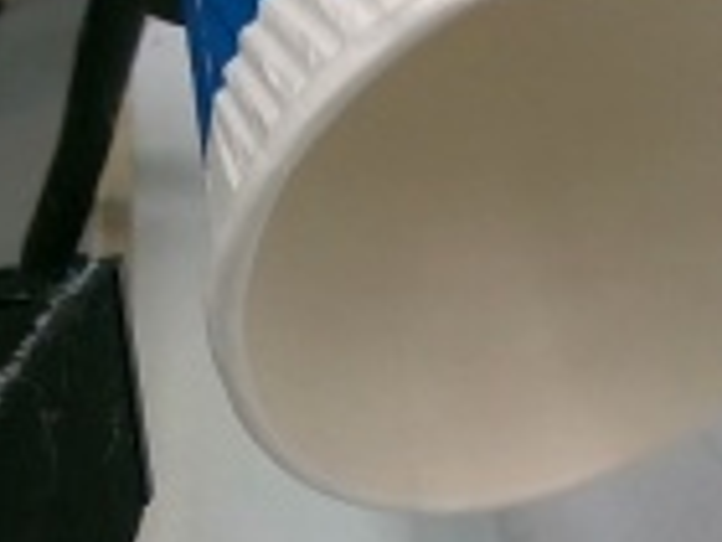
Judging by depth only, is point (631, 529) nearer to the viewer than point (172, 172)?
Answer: Yes
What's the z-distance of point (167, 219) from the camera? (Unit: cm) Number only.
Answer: 39.6
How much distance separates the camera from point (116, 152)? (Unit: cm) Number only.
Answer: 44.3
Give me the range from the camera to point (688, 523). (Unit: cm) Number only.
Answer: 24.3
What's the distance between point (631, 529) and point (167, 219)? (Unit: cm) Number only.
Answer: 21.1
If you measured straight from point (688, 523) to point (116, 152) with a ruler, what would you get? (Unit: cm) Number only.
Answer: 27.9
